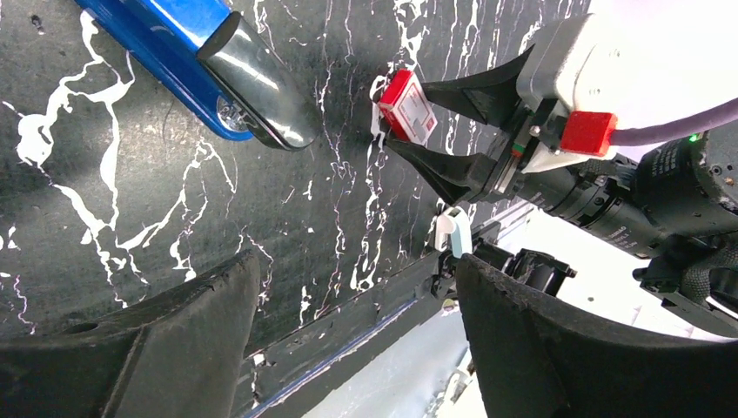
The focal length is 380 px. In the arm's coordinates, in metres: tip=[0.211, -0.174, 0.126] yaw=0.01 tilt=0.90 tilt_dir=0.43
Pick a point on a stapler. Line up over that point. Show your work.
Stapler: pixel (193, 41)
Where the gripper would land: (206, 174)
Gap right in the picture ≈ -0.015 m
Gap up in the picture ≈ 0.075 m
Picture right, in the arm's axes = (cos(yaw), sin(yaw)) = (cos(0.01), sin(0.01)) = (1.000, 0.010)
Picture up, in the arm's axes = (-sin(yaw), cos(yaw)) = (-0.010, 1.000)
Move = gap right * picture right + gap up * picture up = -0.015 * (1.000, 0.010) + 0.075 * (-0.010, 1.000) = (-0.016, 0.075) m
New position = tip + move = (0.211, -0.174) + (-0.016, 0.075) = (0.195, -0.099) m
Length of the move = sqrt((-0.016)^2 + 0.075^2) = 0.077 m
Lined up before moving (within 0.02 m)? 0.077 >= 0.02, so no
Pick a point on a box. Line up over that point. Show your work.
Box: pixel (405, 109)
Where the gripper would land: (206, 174)
Gap right in the picture ≈ 0.169 m
Gap up in the picture ≈ 0.003 m
Picture right, in the arm's axes = (cos(yaw), sin(yaw)) = (cos(0.01), sin(0.01)) = (1.000, 0.010)
Picture up, in the arm's axes = (-sin(yaw), cos(yaw)) = (-0.010, 1.000)
Move = gap right * picture right + gap up * picture up = 0.169 * (1.000, 0.010) + 0.003 * (-0.010, 1.000) = (0.169, 0.005) m
New position = tip + move = (0.211, -0.174) + (0.169, 0.005) = (0.380, -0.169) m
Length of the move = sqrt(0.169^2 + 0.005^2) = 0.169 m
Lined up before moving (within 0.02 m)? 0.169 >= 0.02, so no
